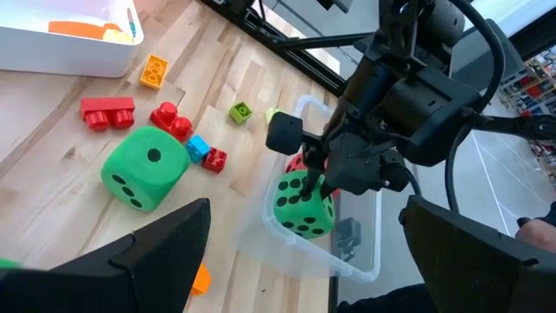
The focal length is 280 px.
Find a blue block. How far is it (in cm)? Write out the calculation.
Position in the image: (197, 148)
Edge pixels: (188, 140), (203, 156)
Size in the image = √((203 - 188)² + (156 - 140)²) = 22 px
Real size ≈ 3.3 cm
Distance = focal length · real size / size in the image = 280 · 3.3 / 22 = 42.0 cm
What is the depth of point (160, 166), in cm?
33.8
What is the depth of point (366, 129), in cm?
31.3
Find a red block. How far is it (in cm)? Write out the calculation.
Position in the image: (175, 124)
Edge pixels: (158, 108), (187, 137)
Size in the image = √((187 - 158)² + (137 - 108)²) = 41 px
Real size ≈ 6.0 cm
Distance = focal length · real size / size in the image = 280 · 6.0 / 41 = 41.0 cm
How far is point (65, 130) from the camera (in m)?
0.369
